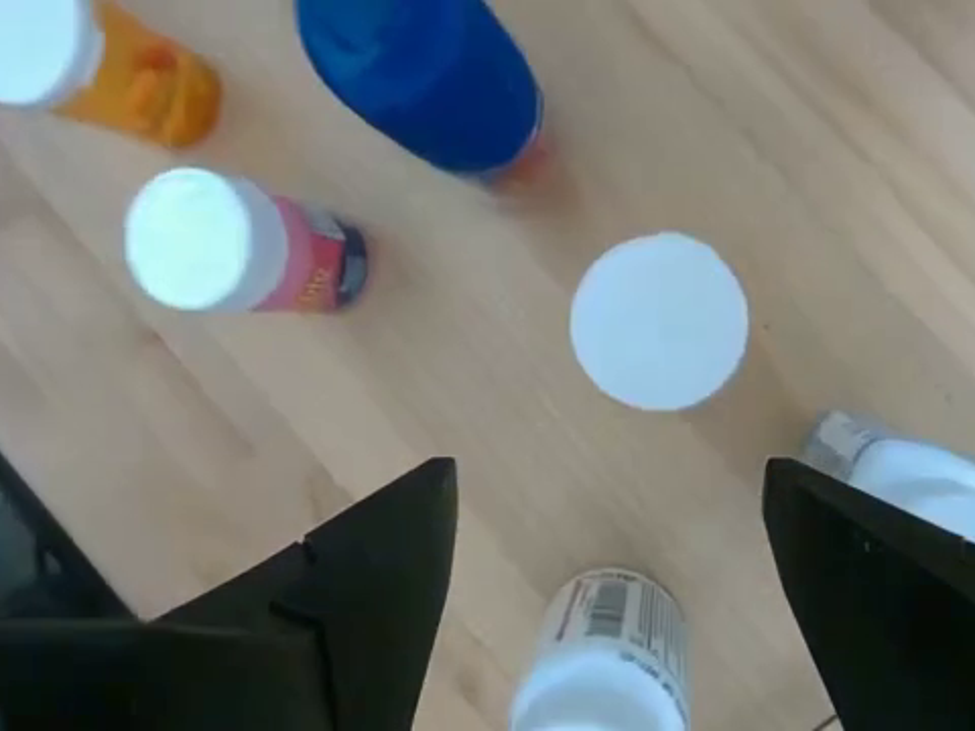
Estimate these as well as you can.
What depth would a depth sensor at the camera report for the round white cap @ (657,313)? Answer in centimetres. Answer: 17.0 centimetres
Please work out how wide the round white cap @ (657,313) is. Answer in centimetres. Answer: 4.4 centimetres
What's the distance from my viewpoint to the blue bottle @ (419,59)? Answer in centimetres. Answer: 14.9 centimetres
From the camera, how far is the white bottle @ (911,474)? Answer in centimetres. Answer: 16.1 centimetres
